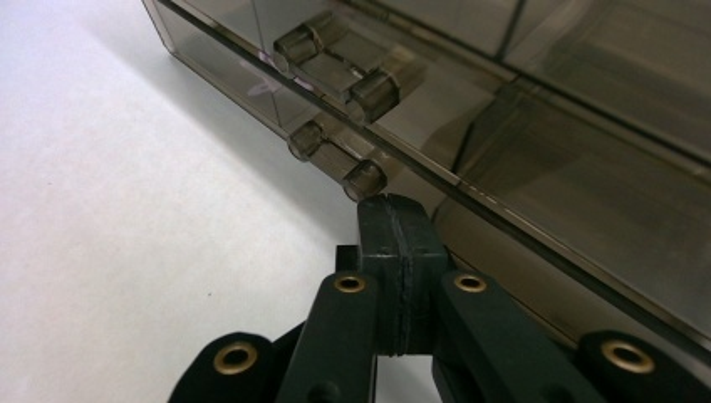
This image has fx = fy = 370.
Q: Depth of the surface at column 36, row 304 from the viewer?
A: About 4.5 inches from the camera.
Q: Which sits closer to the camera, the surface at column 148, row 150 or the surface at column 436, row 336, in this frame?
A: Closer: the surface at column 436, row 336
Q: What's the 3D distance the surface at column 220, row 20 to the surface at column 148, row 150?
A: They're about 2.4 inches apart.
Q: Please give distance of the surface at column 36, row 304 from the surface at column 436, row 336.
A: I'd say 4.9 inches.
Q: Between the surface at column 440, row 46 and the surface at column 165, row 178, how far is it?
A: My estimate is 4.5 inches.
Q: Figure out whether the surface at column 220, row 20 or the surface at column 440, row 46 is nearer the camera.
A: Should be the surface at column 440, row 46.
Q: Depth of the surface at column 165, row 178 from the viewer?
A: 5.5 inches or so.
